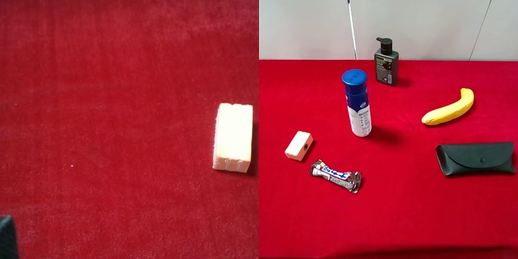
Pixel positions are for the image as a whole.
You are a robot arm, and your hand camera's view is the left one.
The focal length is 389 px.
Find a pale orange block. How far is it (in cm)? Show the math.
Location: (233, 136)
Opposite edges: (231, 171), (235, 104)
Apparent span = √((235 - 231)² + (171 - 104)²) = 67 px
Real span ≈ 7.0 cm
Depth = focal length × real span / apparent span = 389 × 7.0 / 67 = 40.6 cm
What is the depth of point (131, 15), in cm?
51.5
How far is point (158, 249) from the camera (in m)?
0.356
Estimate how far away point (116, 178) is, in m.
0.393
